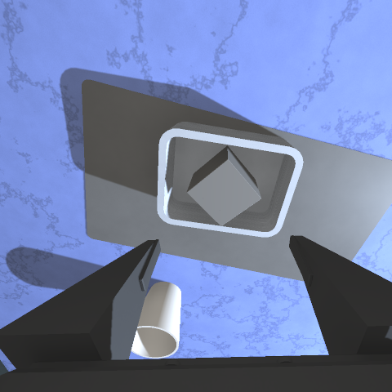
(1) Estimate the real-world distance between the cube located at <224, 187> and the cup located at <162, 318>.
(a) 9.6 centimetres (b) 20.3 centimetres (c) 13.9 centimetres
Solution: (b) 20.3 centimetres
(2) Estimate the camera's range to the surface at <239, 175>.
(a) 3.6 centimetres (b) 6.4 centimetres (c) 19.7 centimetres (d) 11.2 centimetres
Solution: (c) 19.7 centimetres
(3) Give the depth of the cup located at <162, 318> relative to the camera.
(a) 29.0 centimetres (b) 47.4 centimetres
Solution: (a) 29.0 centimetres
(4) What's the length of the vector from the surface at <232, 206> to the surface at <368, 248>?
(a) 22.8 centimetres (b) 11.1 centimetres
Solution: (a) 22.8 centimetres
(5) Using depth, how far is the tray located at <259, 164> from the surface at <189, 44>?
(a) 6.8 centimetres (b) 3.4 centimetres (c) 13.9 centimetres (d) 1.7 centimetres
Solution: (c) 13.9 centimetres
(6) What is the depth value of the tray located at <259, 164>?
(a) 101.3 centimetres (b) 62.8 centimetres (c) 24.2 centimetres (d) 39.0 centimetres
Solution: (c) 24.2 centimetres
